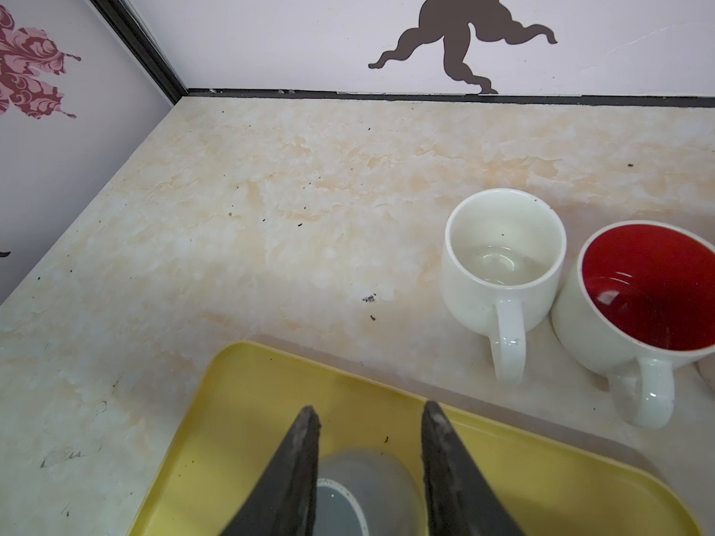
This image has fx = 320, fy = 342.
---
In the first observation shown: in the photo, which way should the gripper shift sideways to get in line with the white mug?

Right

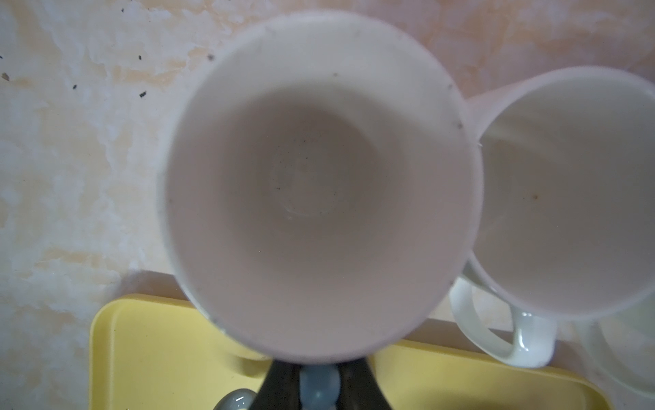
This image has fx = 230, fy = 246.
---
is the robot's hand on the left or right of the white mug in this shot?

Left

